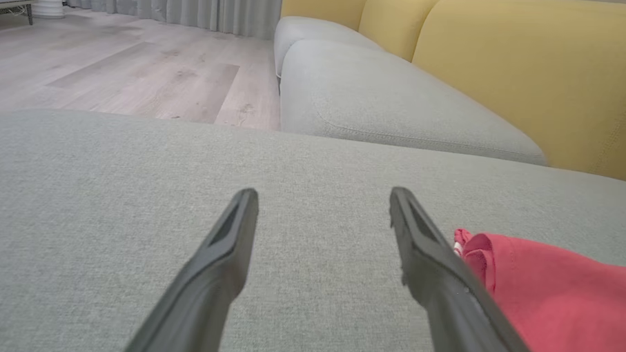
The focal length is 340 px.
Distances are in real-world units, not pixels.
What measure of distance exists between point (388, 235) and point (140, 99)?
149.8 centimetres

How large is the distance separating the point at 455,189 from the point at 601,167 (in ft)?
1.854

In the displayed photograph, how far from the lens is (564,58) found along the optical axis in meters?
0.769

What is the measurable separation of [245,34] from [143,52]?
62.31 inches

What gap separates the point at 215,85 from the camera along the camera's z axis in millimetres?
1840

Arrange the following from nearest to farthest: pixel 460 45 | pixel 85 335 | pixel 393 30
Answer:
pixel 85 335
pixel 460 45
pixel 393 30

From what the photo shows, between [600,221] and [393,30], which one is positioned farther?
[393,30]

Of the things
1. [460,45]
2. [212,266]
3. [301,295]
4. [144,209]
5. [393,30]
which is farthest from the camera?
[393,30]

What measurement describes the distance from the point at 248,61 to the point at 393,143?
207.8 centimetres

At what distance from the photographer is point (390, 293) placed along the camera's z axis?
0.225 meters

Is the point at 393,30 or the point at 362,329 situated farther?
the point at 393,30

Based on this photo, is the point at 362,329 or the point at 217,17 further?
the point at 217,17

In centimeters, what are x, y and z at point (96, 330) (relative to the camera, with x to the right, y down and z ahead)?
(-11.3, 8.1, 17.4)

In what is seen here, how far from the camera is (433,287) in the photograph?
7.6 cm

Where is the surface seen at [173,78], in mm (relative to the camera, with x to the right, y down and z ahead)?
(-753, -530, 1820)

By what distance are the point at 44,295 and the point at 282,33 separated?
2.115m

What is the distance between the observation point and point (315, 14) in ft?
8.746

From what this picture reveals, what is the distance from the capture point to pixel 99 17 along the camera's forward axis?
2996 millimetres

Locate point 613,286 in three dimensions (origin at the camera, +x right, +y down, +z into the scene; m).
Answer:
(0.193, 0.071, 0.205)

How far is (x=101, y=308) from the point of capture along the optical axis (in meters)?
0.185

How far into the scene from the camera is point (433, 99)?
822 millimetres

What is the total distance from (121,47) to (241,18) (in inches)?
62.00

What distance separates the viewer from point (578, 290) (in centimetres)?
20.6
